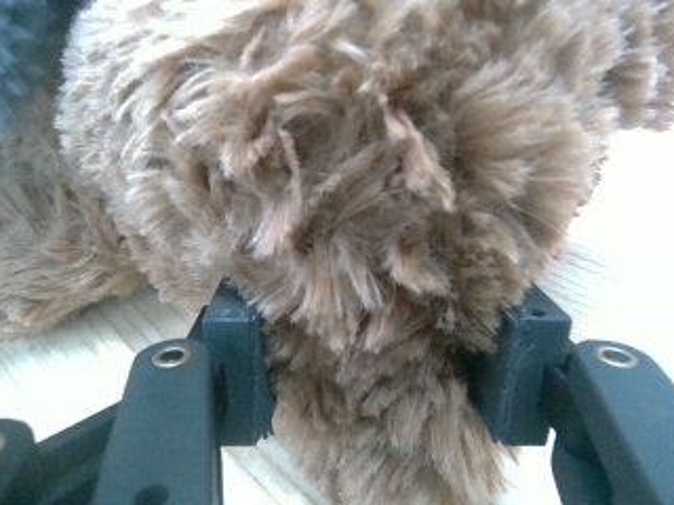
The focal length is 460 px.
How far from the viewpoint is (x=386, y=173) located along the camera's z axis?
0.226 ft

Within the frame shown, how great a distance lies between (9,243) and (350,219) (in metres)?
0.142

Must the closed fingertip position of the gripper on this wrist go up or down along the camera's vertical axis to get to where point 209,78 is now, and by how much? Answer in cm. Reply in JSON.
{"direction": "up", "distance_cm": 3.4}

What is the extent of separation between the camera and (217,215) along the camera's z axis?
2.96 inches

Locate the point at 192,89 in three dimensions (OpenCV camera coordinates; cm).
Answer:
(-2.3, -2.6, 7.1)

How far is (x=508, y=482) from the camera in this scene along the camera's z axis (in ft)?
0.286

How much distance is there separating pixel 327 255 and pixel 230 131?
2.4 cm

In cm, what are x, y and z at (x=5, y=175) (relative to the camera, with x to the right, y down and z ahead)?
(-11.1, -2.6, 14.9)

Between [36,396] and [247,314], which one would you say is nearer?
[247,314]

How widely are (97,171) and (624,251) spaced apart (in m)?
0.142

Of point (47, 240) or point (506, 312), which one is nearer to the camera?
point (506, 312)

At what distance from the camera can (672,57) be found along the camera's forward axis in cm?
7.5

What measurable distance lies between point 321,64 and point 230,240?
0.031 meters

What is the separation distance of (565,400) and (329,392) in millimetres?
38

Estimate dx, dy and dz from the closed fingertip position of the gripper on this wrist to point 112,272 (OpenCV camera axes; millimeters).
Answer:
(-86, 1, 48)

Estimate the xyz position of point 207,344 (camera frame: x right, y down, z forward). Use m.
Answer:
(-0.021, 0.015, 0.074)

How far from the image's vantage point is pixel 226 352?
0.074 metres

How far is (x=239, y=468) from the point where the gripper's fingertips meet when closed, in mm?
57

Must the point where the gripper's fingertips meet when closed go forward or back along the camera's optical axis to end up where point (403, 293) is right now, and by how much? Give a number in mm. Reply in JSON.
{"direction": "back", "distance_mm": 39}

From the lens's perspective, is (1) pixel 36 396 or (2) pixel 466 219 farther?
(1) pixel 36 396

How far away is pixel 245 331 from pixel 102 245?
0.101 metres

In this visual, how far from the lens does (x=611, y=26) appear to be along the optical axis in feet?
0.224

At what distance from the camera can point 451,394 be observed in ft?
0.264

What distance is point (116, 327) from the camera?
0.168 m

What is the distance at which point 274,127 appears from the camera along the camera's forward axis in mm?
69
